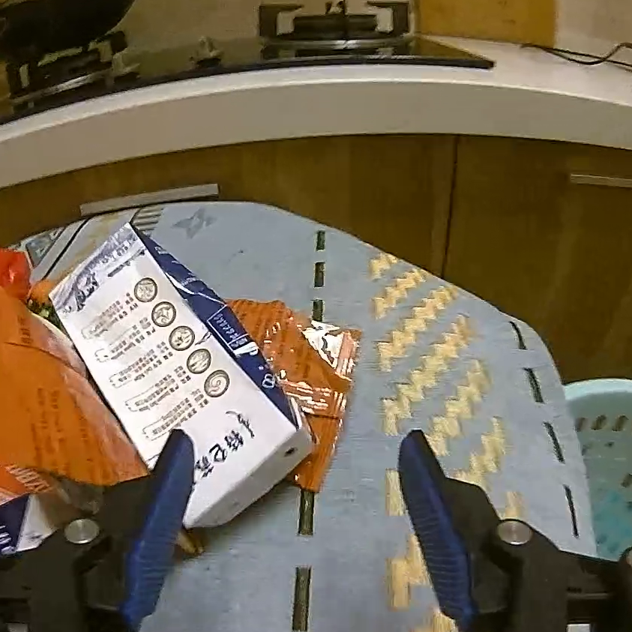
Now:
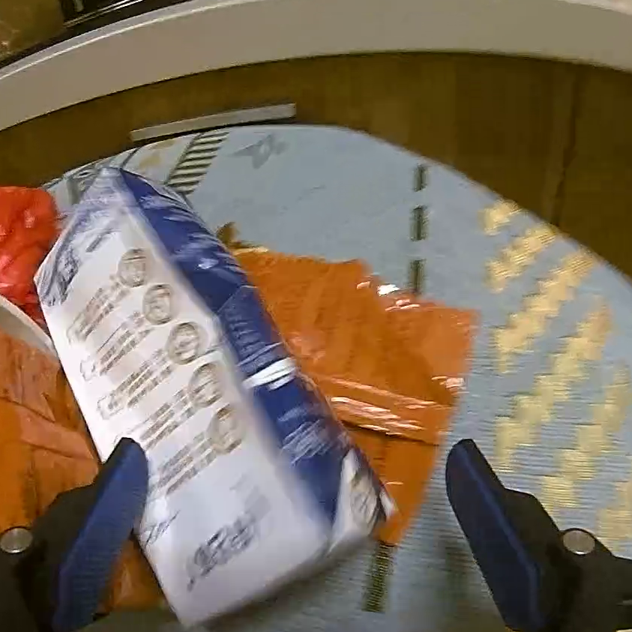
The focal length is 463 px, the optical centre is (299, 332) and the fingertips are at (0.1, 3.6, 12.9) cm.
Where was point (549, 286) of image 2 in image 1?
[421, 311]
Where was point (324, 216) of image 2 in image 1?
[246, 273]
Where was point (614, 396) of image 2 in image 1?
[473, 380]
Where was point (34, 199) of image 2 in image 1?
[15, 259]
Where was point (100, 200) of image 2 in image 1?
[124, 243]
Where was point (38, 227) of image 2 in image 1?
[18, 282]
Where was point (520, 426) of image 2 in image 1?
[400, 404]
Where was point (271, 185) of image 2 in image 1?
[204, 250]
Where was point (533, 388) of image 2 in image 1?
[409, 379]
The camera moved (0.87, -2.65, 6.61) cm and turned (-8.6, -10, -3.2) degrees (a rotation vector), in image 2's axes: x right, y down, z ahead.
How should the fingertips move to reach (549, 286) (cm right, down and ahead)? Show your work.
In image 1: (421, 311)
Lens distortion: too large to triangulate
Depth ≈ 18.4 cm
Right of the camera ≈ 11.1 cm
Down from the camera ≈ -2.0 cm
From the fingertips = (right, down, depth) - fingertips = (11.1, -2.0, 18.4) - (0.1, 3.6, 12.9) = (11.0, -5.6, 5.5) cm
Between the fingers? no
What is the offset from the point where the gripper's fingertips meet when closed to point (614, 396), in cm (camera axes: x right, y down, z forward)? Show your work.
In image 1: (473, 380)
Lens distortion: too large to triangulate
Depth ≈ 14.7 cm
Right of the camera ≈ 12.1 cm
Down from the camera ≈ 2.4 cm
From the fingertips = (right, down, depth) - fingertips = (12.1, 2.4, 14.7) - (0.1, 3.6, 12.9) = (12.0, -1.2, 1.8) cm
Between the fingers? no
